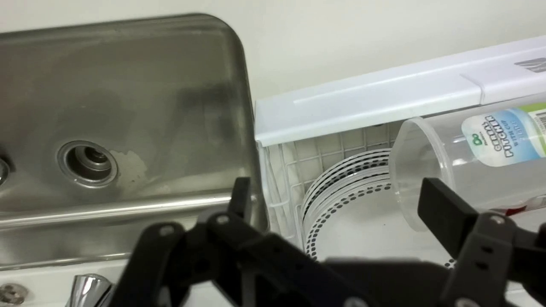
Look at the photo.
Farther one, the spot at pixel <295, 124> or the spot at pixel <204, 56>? The spot at pixel <204, 56>
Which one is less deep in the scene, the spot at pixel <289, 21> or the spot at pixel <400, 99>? The spot at pixel <400, 99>
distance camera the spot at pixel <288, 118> 33.5 cm
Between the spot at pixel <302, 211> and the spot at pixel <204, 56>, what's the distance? 31.4 cm
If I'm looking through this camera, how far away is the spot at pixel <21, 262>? 63.4 cm
